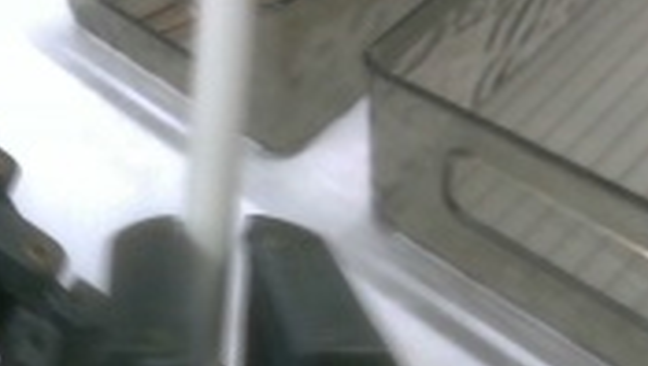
Of the spot at [142, 68] and the spot at [372, 268], which has the smaller depth? Use a full sentence. Answer: Between the spot at [142, 68] and the spot at [372, 268], the one closer to the camera is the spot at [372, 268].
Checking: how far is the spot at [527, 271] from my camera right now? I need it in inches. Use a full sentence. Answer: From where the picture was taken, the spot at [527, 271] is about 10.3 inches away.
Find the depth of the spot at [461, 212]. I need it in inches. Use a full sentence. Answer: The spot at [461, 212] appears at a camera distance of 10.6 inches.
i need the depth for the spot at [261, 57]
I need it in inches. Use a full sentence. Answer: From where the picture was taken, the spot at [261, 57] is about 11.4 inches away.
Which one is deeper in the image, the spot at [294, 20] or the spot at [46, 194]? Use a full sentence. Answer: Looking at the spot at [46, 194] and the spot at [294, 20], the one further back is the spot at [46, 194].
need distance the spot at [527, 271] to the spot at [142, 68]
I need it in inches. Use a full sentence. Answer: The real-world distance between the spot at [527, 271] and the spot at [142, 68] is approximately 7.7 inches.
